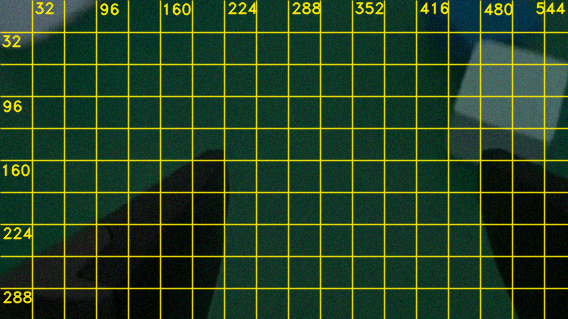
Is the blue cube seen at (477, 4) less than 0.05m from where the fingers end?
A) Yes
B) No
B

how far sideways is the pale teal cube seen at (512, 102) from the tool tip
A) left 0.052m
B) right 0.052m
B

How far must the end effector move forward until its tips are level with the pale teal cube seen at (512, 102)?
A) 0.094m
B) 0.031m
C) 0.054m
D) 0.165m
C

